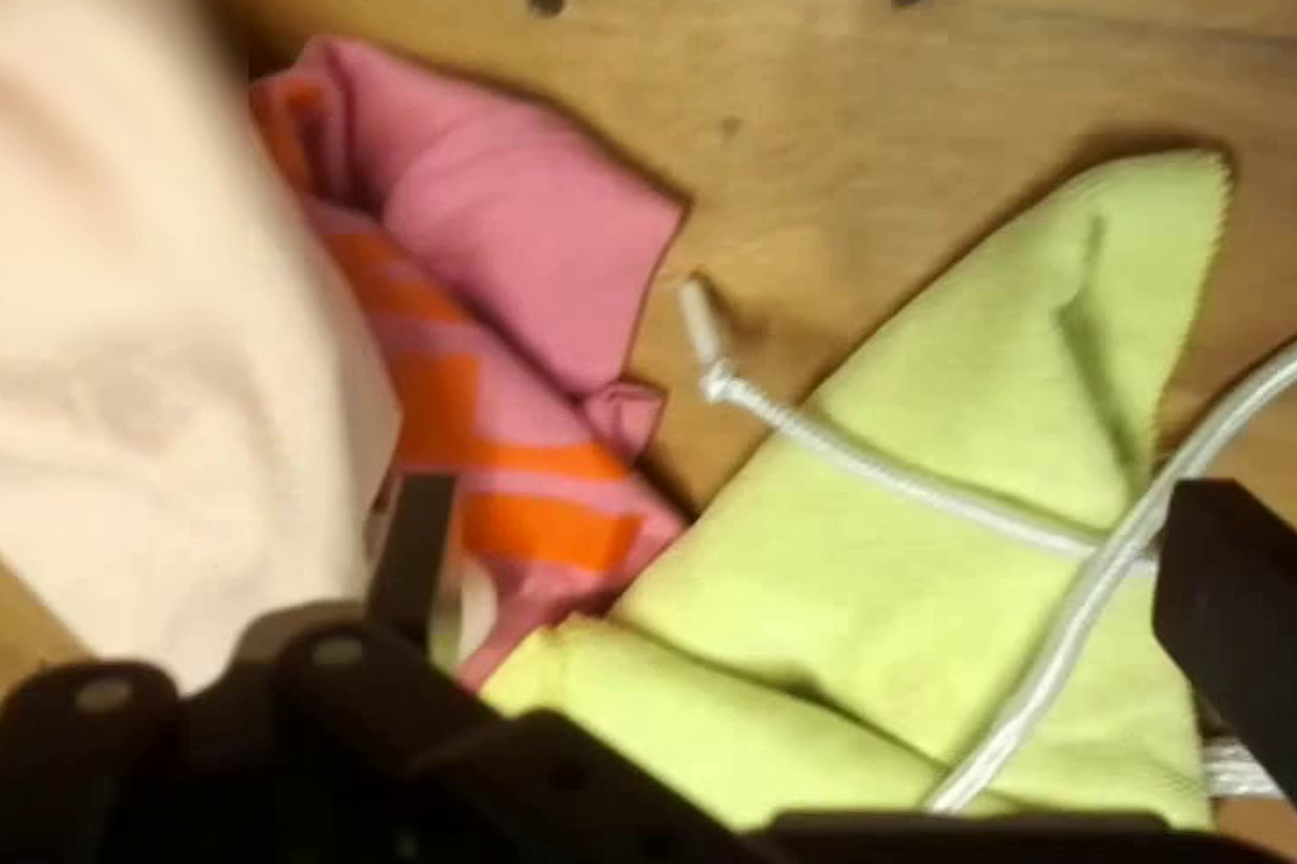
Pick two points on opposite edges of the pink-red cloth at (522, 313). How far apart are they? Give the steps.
Real span ~ 13.9 cm
Edges: (434, 72), (622, 586)
Span in pixels = sqrt((622 - 434)**2 + (586 - 72)**2) = 547 px
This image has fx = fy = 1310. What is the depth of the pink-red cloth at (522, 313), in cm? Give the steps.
Depth = focal length * real span / span in pixels = 1310 * 13.9 / 547 = 33.3 cm
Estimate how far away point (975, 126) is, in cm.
26.3
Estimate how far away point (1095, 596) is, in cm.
28.0
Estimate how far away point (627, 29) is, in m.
0.284
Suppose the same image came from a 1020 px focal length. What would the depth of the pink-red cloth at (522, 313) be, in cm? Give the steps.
Depth = focal length * real span / span in pixels = 1020 * 13.9 / 547 = 25.9 cm
